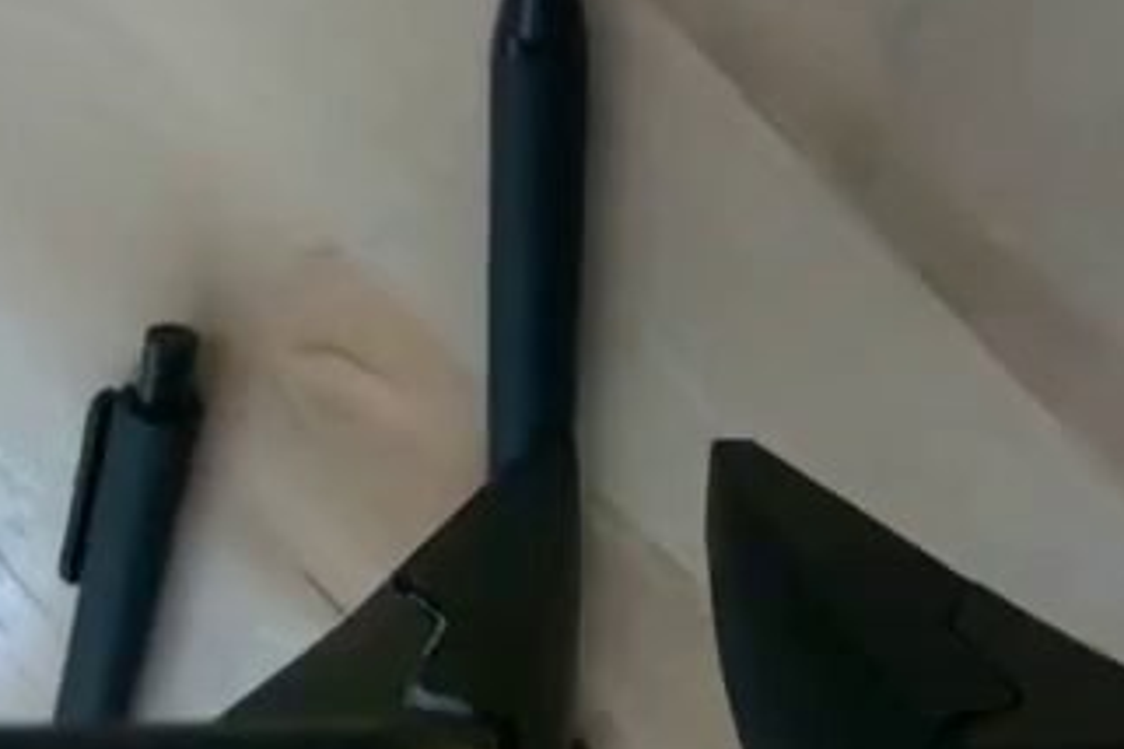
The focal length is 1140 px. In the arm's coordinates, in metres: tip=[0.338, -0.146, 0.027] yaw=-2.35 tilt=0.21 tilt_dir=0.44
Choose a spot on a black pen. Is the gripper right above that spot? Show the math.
Black pen: at (526, 173)
Spot straight below the gripper: (671, 380)
Offset right in the picture ≈ -0.015 m
Offset up in the picture ≈ 0.027 m
Picture right, in the arm's axes = (cos(yaw), sin(yaw)) = (cos(-2.35), sin(-2.35)) = (-0.703, -0.711)
Picture up, in the arm's axes = (-sin(yaw), cos(yaw)) = (0.711, -0.703)
Move = offset right * picture right + offset up * picture up = -0.015 * (-0.703, -0.711) + 0.027 * (0.711, -0.703) = (0.030, -0.008) m
Target = tip + move = (0.338, -0.146) + (0.030, -0.008) = (0.368, -0.154) m
Length of the move = sqrt(0.030^2 + (-0.008)^2) = 0.031 m
Lined up (within 0.02 m)? 0.031 >= 0.02, so no
